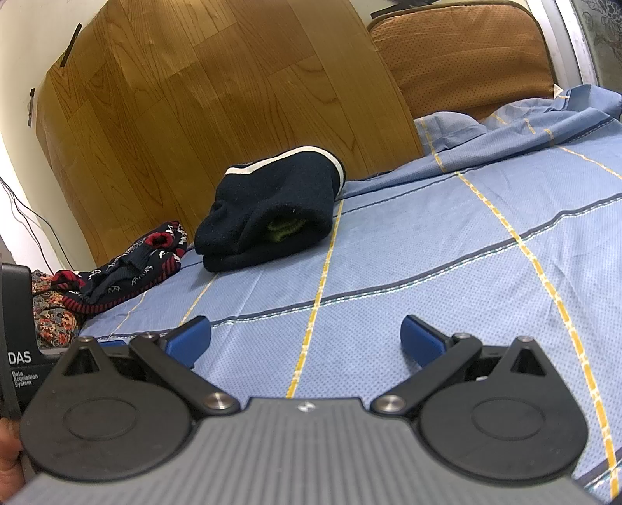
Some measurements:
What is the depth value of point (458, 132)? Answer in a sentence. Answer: The depth is 32 cm.
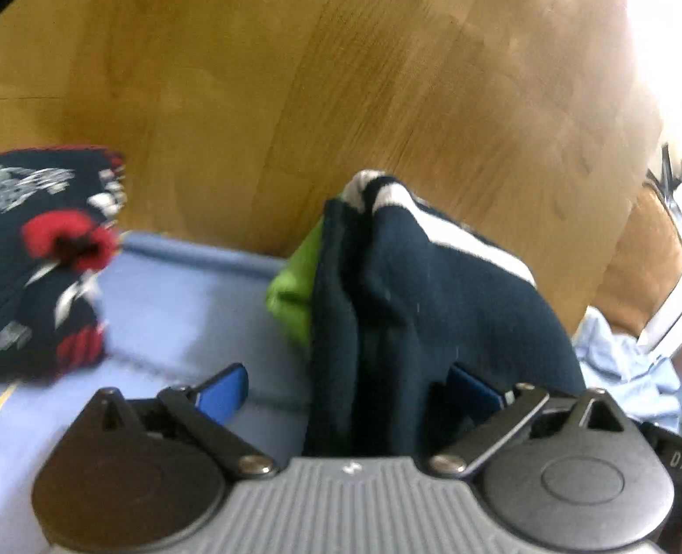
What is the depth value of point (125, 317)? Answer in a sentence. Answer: The depth is 15 cm.
